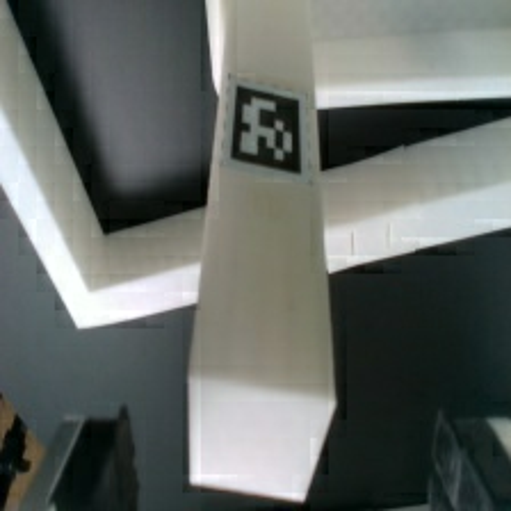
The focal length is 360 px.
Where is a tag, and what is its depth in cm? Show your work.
Pixel: (270, 126)
Opposite edges: (228, 124), (307, 129)
Apparent span = sqrt((307 - 228)^2 + (129 - 124)^2) = 79 px
True span ≈ 2.4 cm
Depth = focal length * true span / apparent span = 360 * 2.4 / 79 = 10.9 cm
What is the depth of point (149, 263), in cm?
23.4
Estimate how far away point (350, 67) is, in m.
0.168
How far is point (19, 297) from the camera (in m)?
0.288
